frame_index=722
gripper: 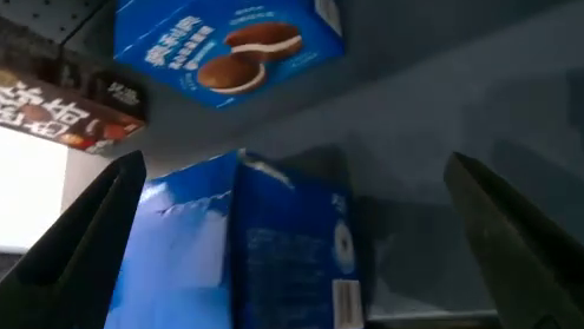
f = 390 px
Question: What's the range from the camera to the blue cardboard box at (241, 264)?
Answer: 0.130 meters

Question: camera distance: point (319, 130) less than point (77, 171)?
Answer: yes

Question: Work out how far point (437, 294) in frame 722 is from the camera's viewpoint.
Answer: 0.178 meters

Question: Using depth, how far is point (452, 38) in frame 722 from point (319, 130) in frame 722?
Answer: 0.086 meters

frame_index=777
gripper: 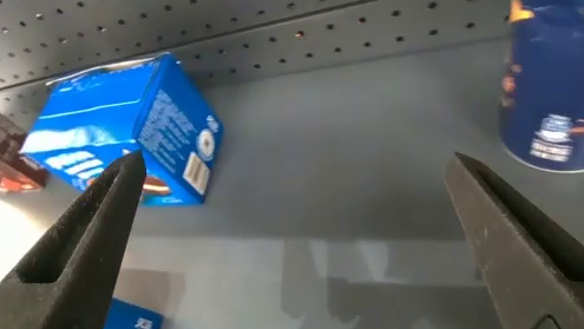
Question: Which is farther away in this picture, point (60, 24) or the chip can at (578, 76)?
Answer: point (60, 24)

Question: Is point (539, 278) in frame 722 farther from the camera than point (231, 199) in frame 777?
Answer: no

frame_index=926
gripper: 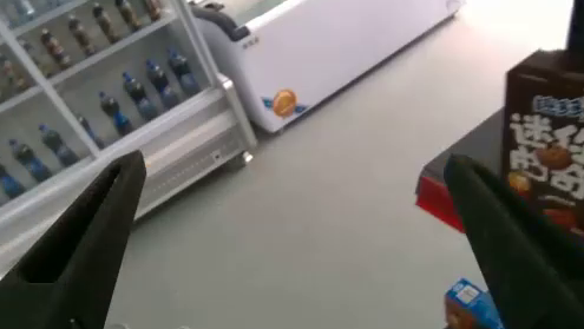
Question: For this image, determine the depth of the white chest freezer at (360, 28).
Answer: 1.934 meters

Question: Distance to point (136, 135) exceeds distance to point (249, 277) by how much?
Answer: 0.228 meters

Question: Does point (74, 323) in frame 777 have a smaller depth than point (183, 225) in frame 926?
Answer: yes

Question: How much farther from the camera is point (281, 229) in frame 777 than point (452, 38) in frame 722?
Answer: 0.067 meters

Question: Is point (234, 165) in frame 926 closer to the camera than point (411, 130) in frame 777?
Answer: no

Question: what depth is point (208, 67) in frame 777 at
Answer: 0.362 meters

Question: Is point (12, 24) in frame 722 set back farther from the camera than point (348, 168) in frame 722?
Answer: yes

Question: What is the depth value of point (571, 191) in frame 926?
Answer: 0.312 meters

